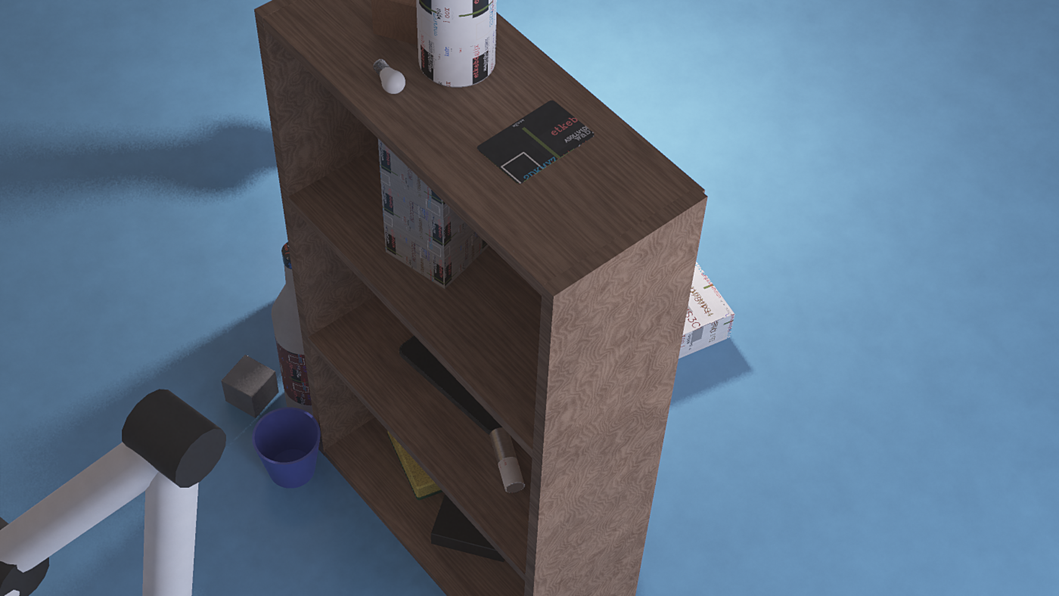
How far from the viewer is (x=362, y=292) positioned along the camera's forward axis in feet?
5.826

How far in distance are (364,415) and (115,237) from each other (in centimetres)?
47.8

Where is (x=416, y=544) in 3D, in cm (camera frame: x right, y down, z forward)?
(-13.5, 29.5, 187.4)

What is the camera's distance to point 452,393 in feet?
5.609

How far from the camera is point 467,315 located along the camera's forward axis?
4.876 feet

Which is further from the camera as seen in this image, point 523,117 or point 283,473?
point 283,473

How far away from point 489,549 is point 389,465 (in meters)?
0.181

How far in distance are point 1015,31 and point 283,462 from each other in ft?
4.495

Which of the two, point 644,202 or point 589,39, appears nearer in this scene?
point 644,202

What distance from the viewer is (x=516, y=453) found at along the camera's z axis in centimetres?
167.5

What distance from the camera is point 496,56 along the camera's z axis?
1.359 meters

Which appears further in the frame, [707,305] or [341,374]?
[707,305]

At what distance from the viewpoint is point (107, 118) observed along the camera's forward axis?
7.552 ft

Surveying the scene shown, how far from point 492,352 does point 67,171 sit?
1023 millimetres

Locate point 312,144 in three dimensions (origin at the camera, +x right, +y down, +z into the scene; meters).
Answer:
(-0.214, -0.152, 1.541)

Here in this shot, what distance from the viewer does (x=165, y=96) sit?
2.332 metres

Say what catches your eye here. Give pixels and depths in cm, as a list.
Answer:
- battery [507,460]: 164.5 cm
- cup [287,445]: 195.6 cm

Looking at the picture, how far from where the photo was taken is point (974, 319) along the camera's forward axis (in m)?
2.122
